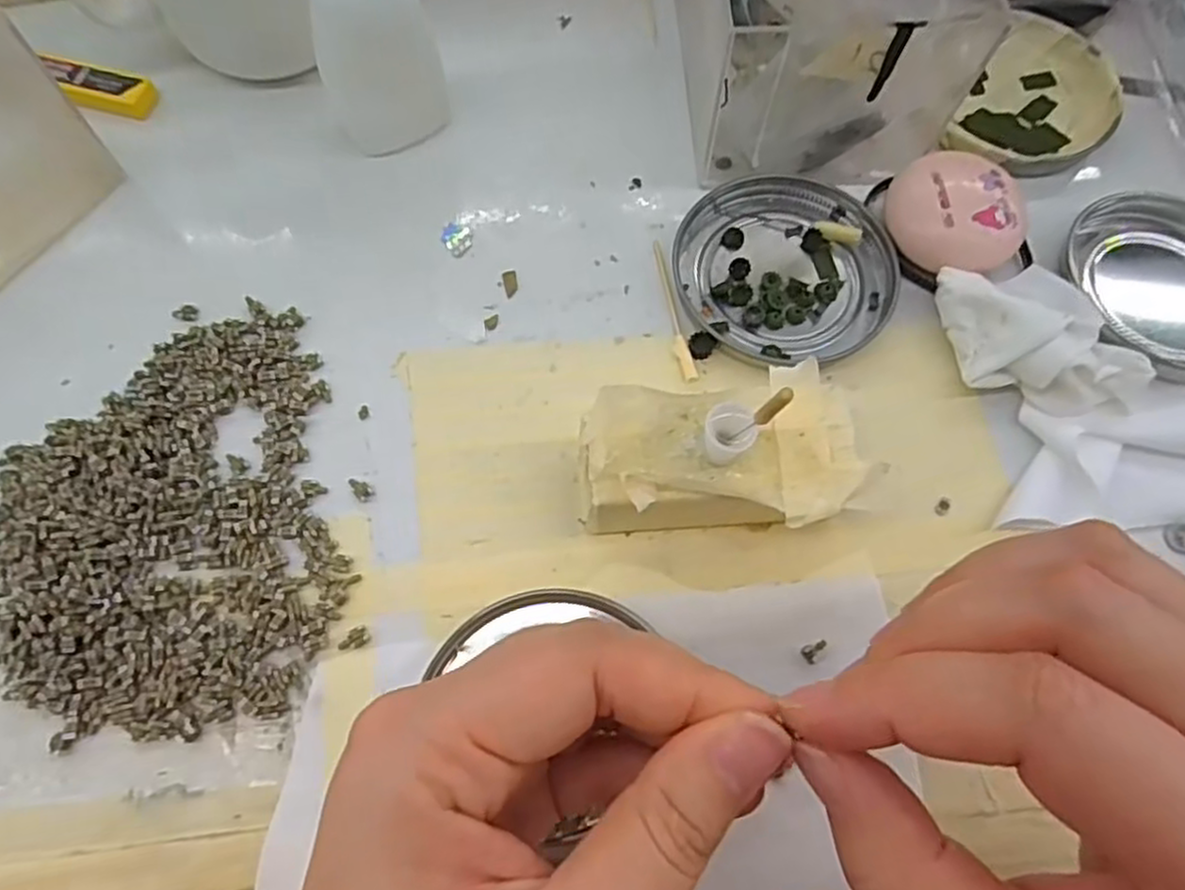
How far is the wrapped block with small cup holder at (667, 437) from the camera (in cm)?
22.3
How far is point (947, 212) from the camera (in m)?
0.26
